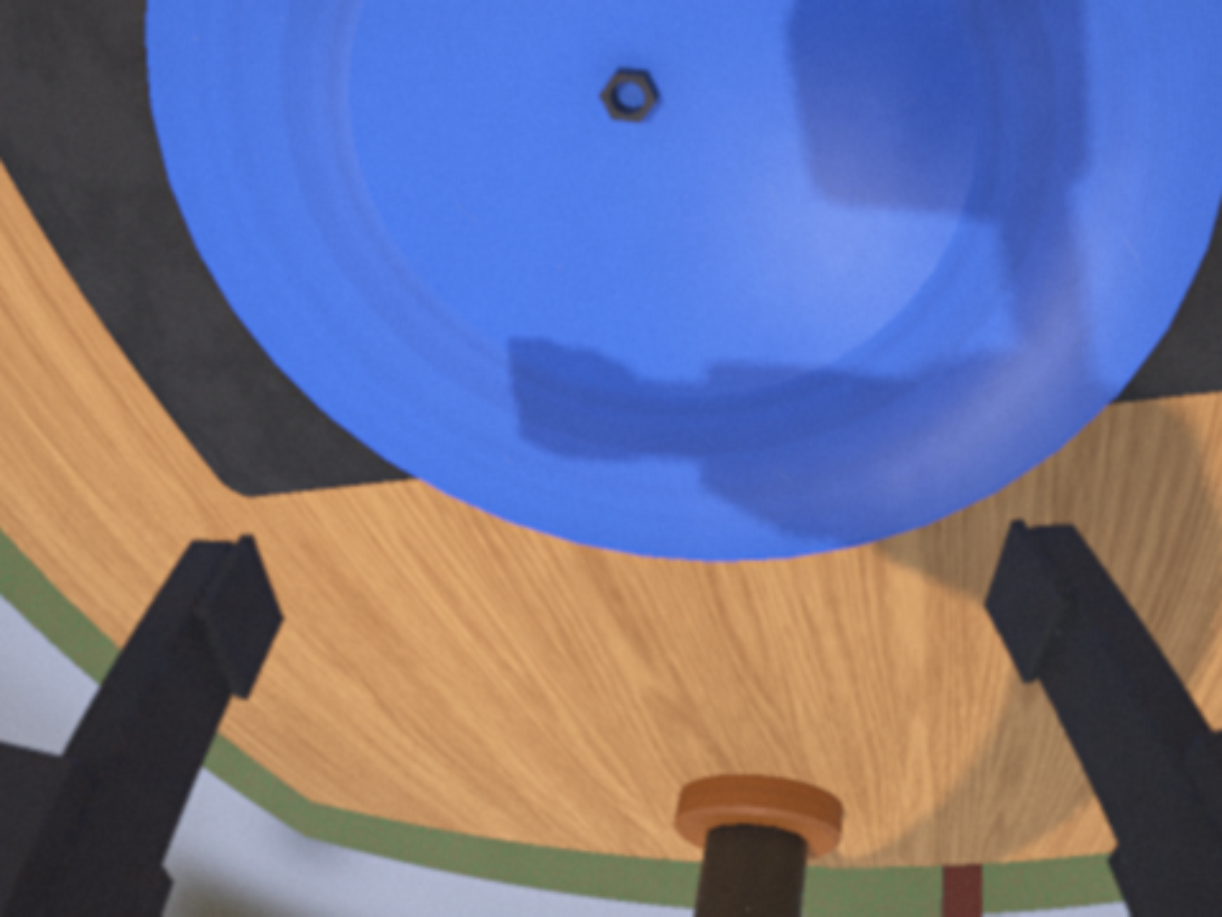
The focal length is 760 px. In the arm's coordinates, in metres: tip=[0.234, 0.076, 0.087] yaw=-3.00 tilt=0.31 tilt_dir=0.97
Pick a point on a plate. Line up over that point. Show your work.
Plate: pixel (709, 253)
Where the gripper would land: (714, 252)
Offset right in the image ≈ -0.001 m
Offset up in the image ≈ 0.000 m
Image right, in the arm's axes = (cos(yaw), sin(yaw)) = (cos(-3.00), sin(-3.00)) = (-0.990, -0.141)
Image up, in the arm's axes = (-sin(yaw), cos(yaw)) = (0.141, -0.990)
Move = offset right × image right + offset up × image up = -0.001 × (-0.990, -0.141) + 0.000 × (0.141, -0.990) = (0.001, 0.000) m
Target = tip + move = (0.234, 0.076) + (0.001, 0.000) = (0.235, 0.076) m
Length of the move = √(0.001² + 0.000²) = 0.001 m
Lined up to begin with (within 0.02 m)? 0.001 < 0.02, so yes
